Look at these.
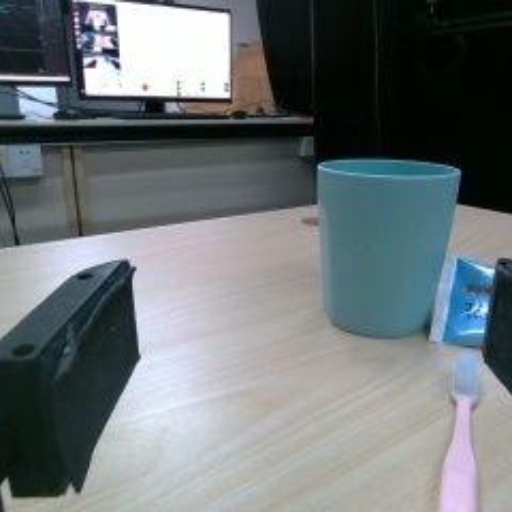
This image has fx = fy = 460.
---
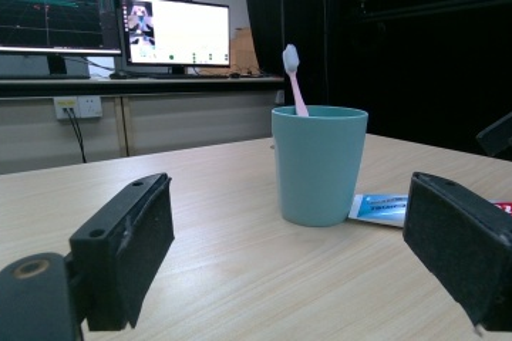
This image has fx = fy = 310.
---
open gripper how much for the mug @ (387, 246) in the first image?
About 0.074 m, judging by the image.
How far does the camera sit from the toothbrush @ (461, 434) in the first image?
0.198 m, roughly.
